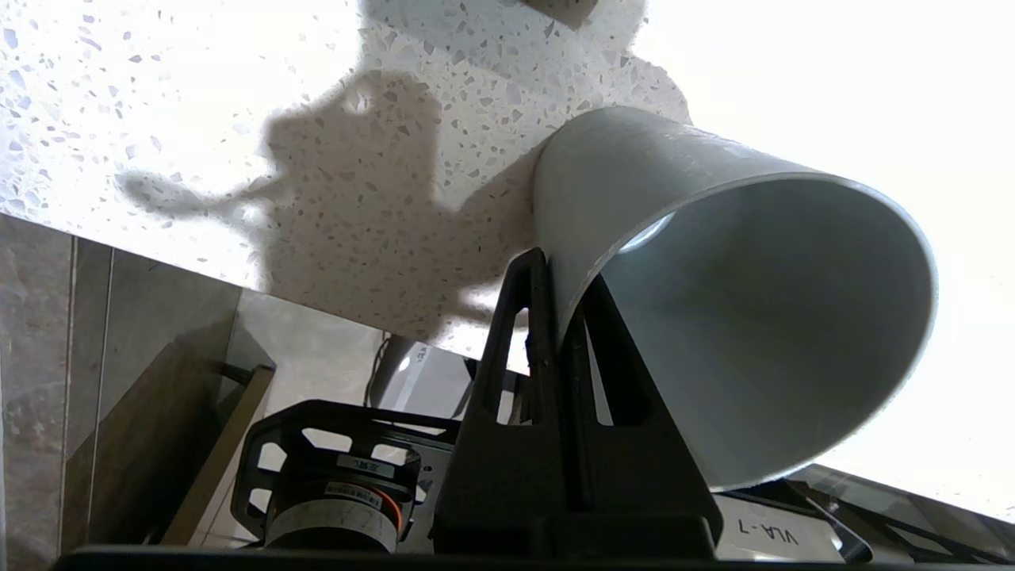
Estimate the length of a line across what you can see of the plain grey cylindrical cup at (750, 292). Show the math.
Actual size ~ 12.2 cm
Edge pixels: (578, 118), (872, 415)
Size in the image = sqrt((872 - 578)**2 + (415 - 118)**2) = 418 px
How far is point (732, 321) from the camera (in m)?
0.175
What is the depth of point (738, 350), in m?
0.167
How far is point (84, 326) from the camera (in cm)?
53.8
